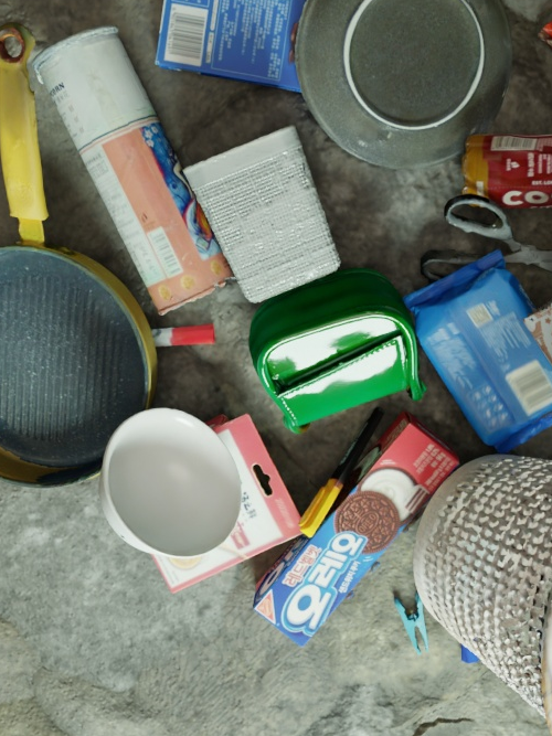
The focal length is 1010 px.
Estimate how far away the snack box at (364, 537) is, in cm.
84.7
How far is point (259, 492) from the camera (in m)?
0.82
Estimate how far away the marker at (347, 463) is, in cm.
83.6
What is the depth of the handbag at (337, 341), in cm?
80.9
